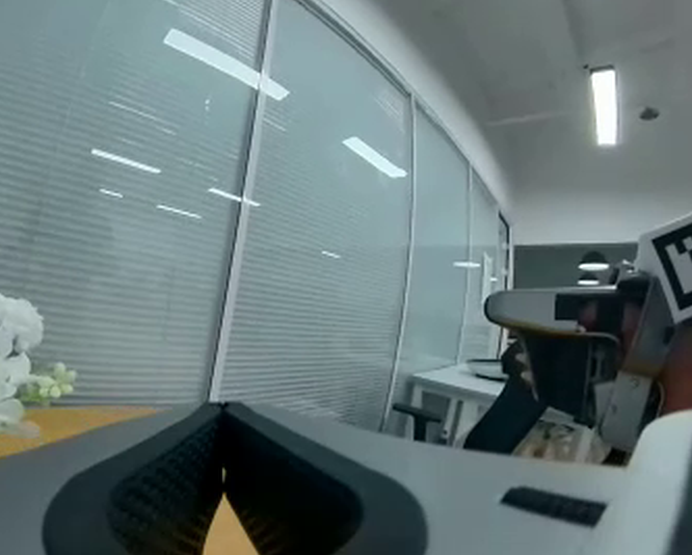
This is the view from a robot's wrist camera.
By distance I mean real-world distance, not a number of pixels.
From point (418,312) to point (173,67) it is 1.66 m.
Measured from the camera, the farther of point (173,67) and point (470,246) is point (470,246).
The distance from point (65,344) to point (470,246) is 2.70 m.
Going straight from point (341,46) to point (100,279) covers 1.40 m.
